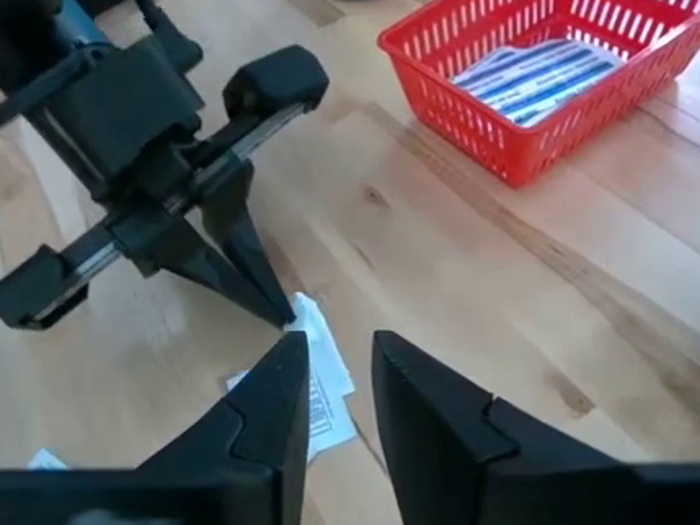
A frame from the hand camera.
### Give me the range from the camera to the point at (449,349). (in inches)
approximately 10 in

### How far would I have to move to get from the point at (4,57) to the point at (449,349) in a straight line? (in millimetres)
approximately 234 mm

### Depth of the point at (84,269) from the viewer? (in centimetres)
approximately 23 cm

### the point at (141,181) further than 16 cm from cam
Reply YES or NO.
YES

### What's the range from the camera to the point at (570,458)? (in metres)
approximately 0.06 m

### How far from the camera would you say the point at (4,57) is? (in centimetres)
approximately 21 cm

